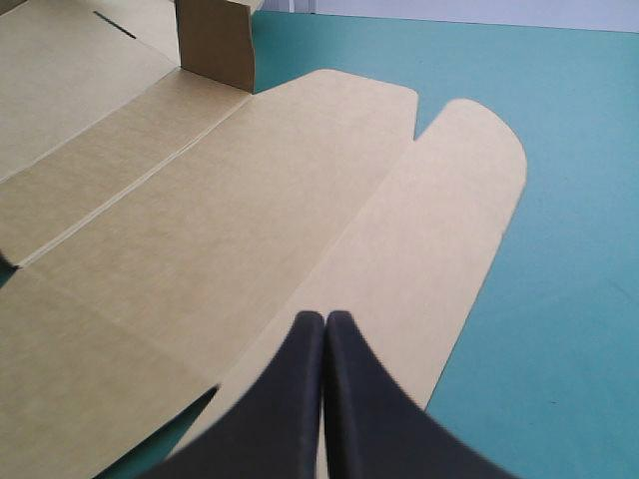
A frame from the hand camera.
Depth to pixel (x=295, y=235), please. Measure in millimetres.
Approx. 368 mm
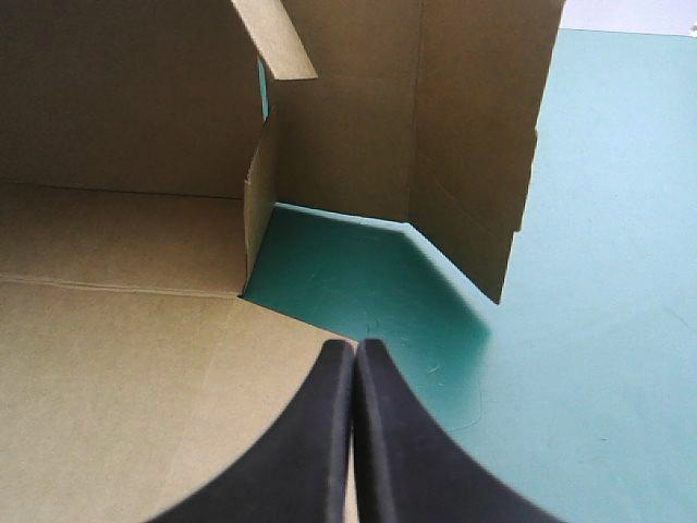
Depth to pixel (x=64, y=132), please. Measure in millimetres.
Approx. 385 mm
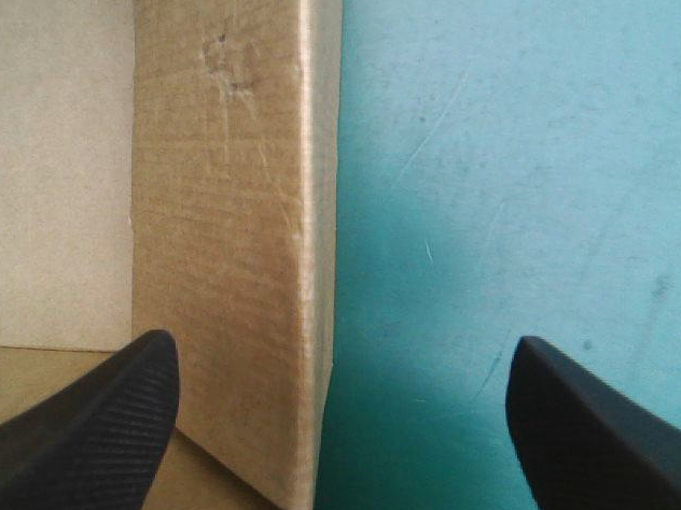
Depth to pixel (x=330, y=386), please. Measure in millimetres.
Approx. 238 mm
